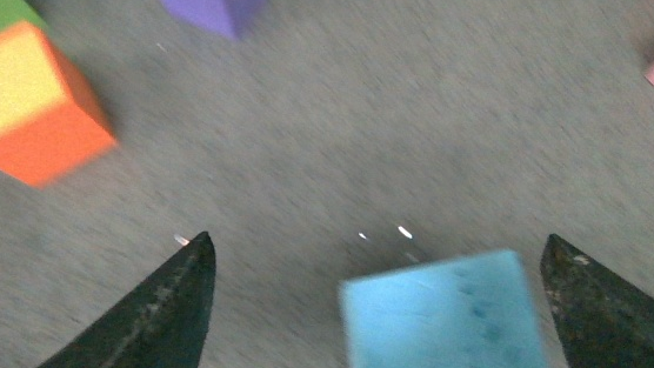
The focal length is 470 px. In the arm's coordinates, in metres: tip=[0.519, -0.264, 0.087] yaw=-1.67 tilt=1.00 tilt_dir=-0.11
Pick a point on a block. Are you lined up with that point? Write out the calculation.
Block: at (27, 114)
Where the gripper would land if lowered vertically: (355, 300)
Error right in the picture ≈ -0.167 m
Error up in the picture ≈ 0.106 m
Picture right, in the arm's axes = (cos(yaw), sin(yaw)) = (cos(-1.67), sin(-1.67)) = (-0.099, -0.995)
Picture up, in the arm's axes = (-sin(yaw), cos(yaw)) = (0.995, -0.099)
Move = error right × picture right + error up × picture up = -0.167 × (-0.099, -0.995) + 0.106 × (0.995, -0.099) = (0.122, 0.156) m
New position = tip + move = (0.519, -0.264) + (0.122, 0.156) = (0.641, -0.108) m
Length of the move = √(0.122² + 0.156²) = 0.198 m
Lined up (within 0.02 m)? 0.198 ≥ 0.02, so no
